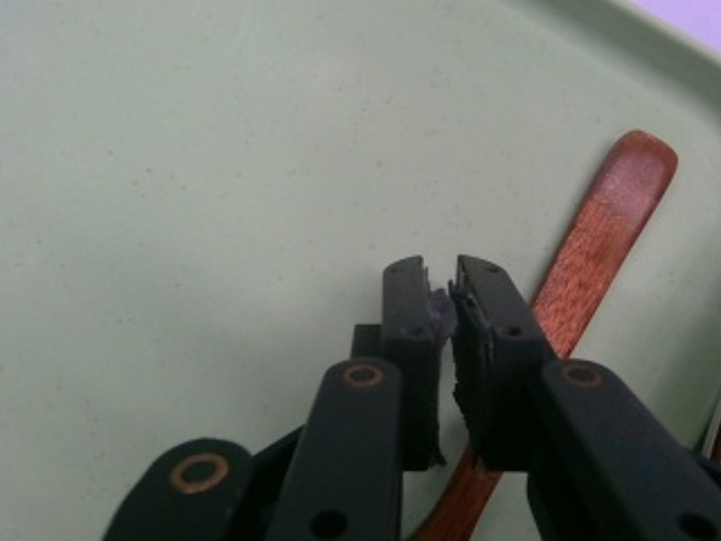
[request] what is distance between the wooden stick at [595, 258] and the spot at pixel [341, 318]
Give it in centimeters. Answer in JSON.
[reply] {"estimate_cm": 6.4}
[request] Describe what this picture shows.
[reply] A black two-fingered gripper is positioned above a reddish-brown wooden utensil handle lying on a pale, speckled greenish-grey surface with a raised edge.
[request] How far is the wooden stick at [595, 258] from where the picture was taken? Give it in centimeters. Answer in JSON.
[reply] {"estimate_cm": 11.4}
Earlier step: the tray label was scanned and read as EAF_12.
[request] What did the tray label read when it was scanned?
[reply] EAF_12
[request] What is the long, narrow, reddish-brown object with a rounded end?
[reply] It looks like a wooden handle, possibly that of a spoon or similar utensil.
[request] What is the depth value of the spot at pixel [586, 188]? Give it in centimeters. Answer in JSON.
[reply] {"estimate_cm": 12.1}
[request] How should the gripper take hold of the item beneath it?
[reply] Line the jaws up across its narrow width and close them gently but firmly so it does not slip or twist.
